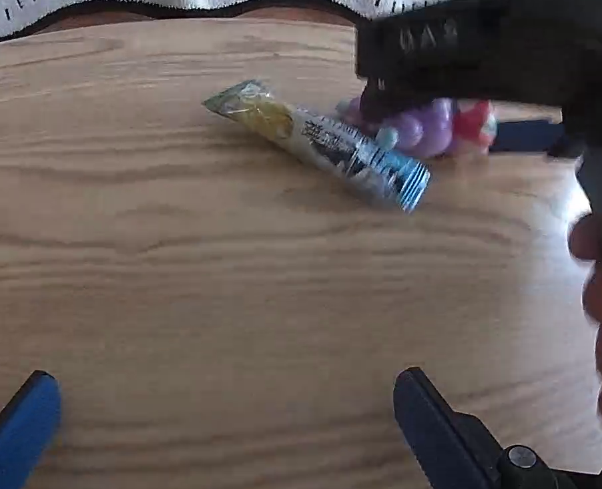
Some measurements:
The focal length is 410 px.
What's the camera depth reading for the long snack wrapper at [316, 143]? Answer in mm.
I'd estimate 173mm.
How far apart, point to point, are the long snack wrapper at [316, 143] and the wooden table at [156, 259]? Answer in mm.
That's roughly 83mm.
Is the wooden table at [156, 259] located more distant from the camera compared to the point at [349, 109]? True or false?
false
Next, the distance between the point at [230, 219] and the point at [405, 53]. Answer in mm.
Straight line: 90mm.
